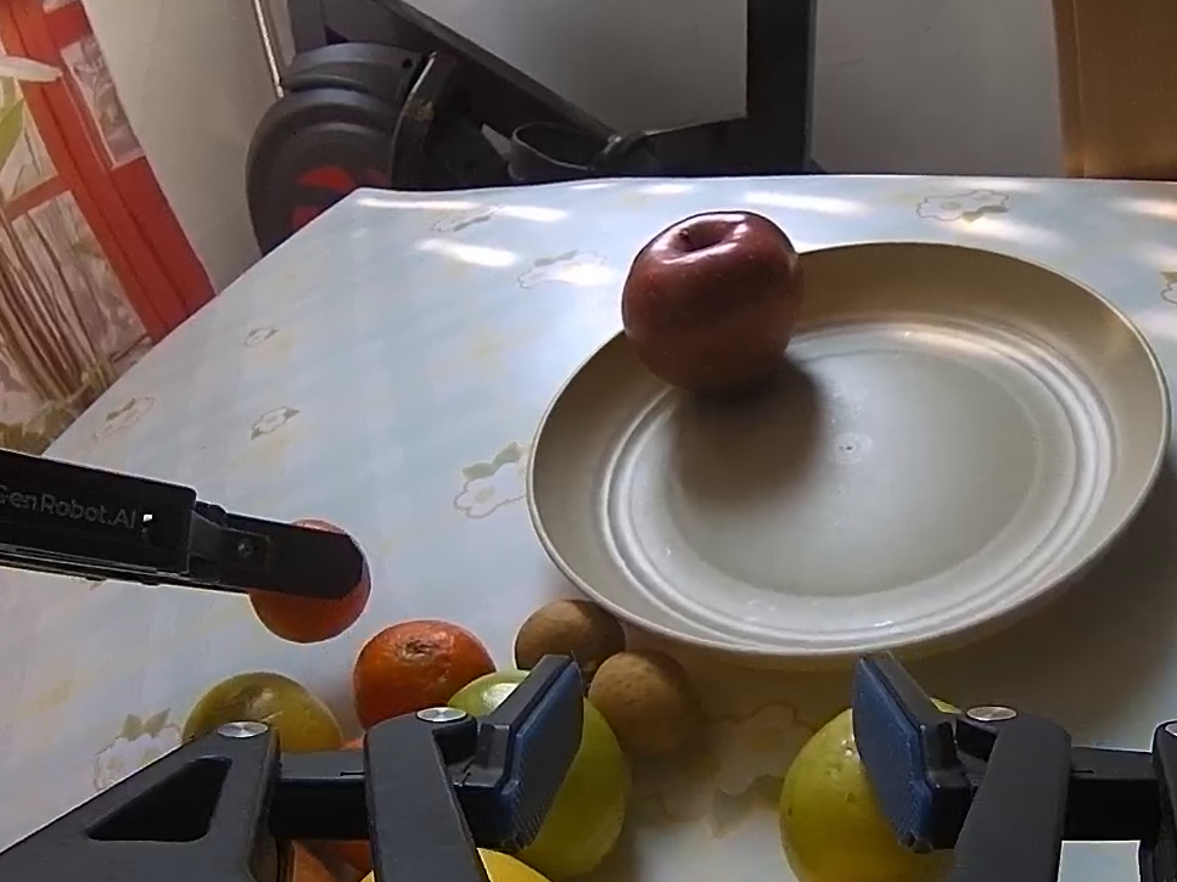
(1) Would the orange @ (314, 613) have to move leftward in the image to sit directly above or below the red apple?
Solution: No.
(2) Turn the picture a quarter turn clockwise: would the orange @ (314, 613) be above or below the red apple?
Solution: Above.
